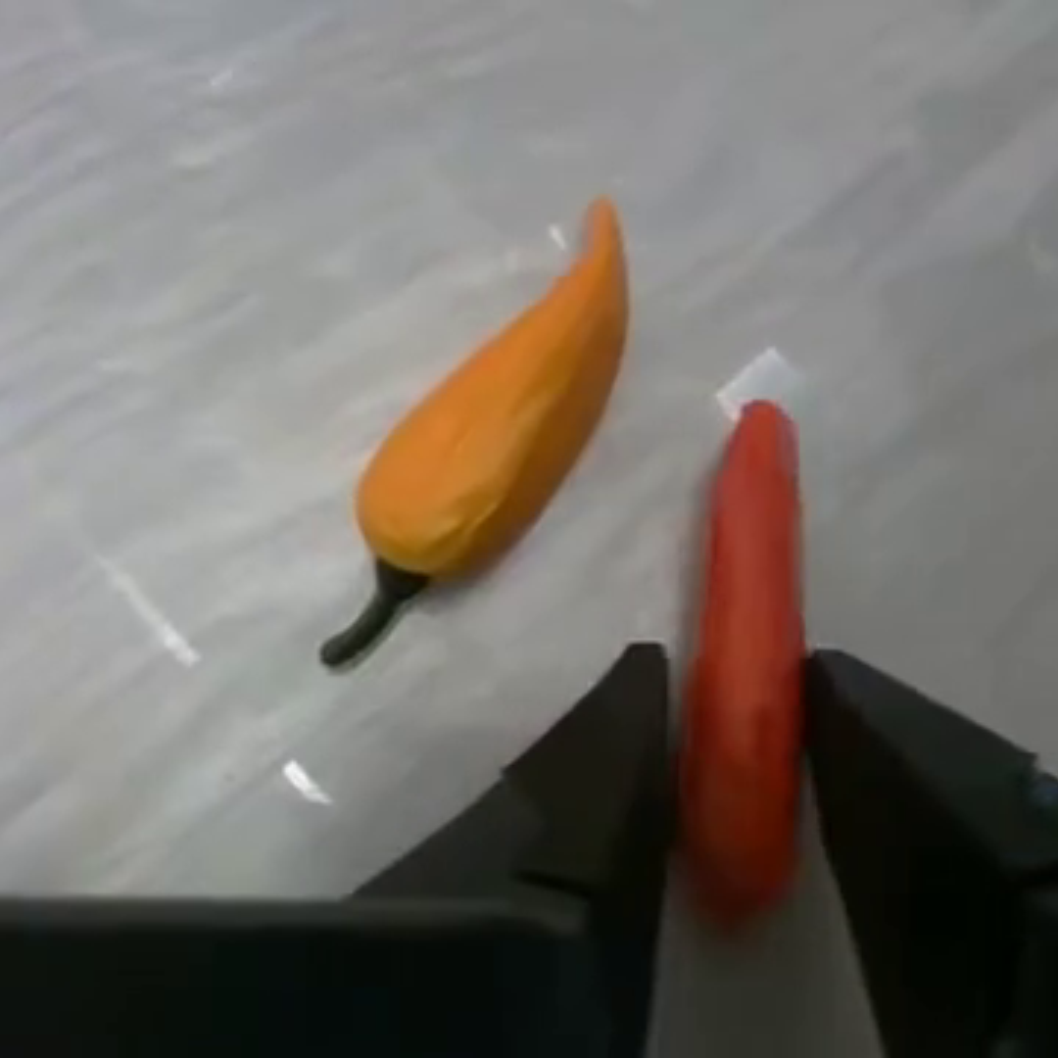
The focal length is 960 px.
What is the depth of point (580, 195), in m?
0.118
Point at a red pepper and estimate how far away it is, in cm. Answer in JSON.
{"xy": [742, 739], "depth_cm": 8.9}
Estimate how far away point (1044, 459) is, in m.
0.120
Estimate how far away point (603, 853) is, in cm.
6.3
